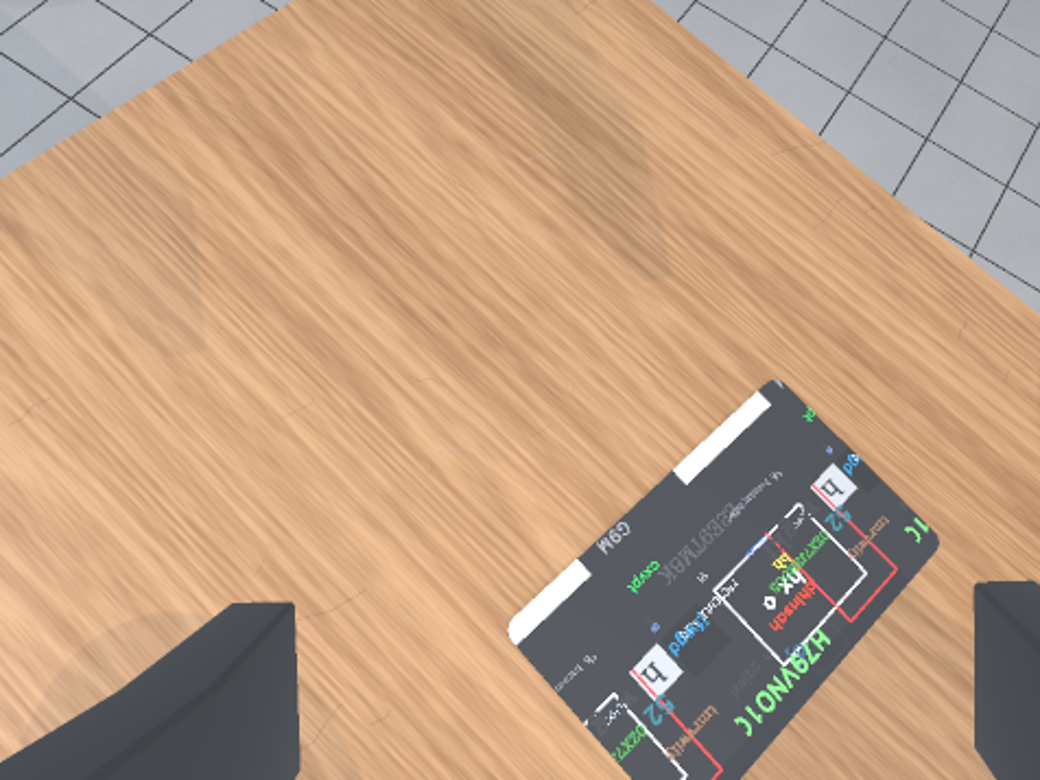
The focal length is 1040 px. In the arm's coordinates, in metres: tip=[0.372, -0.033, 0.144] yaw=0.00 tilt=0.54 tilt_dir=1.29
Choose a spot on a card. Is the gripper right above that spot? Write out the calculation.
Card: at (724, 599)
Spot straight below the gripper: (569, 728)
Error right in the image ≈ 0.033 m
Error up in the image ≈ 0.025 m
Image right, in the arm's axes = (cos(yaw), sin(yaw)) = (cos(0.00), sin(0.00)) = (1.000, 0.000)
Image up, in the arm's axes = (-sin(yaw), cos(yaw)) = (0.000, 1.000)
Move = error right × image right + error up × image up = 0.033 × (1.000, 0.000) + 0.025 × (0.000, 1.000) = (0.033, 0.025) m
Goal = tip + move = (0.372, -0.033) + (0.033, 0.025) = (0.405, -0.008) m
Distance to move = √(0.033² + 0.025²) = 0.041 m
Lined up (within 0.02 m)? 0.041 ≥ 0.02, so no
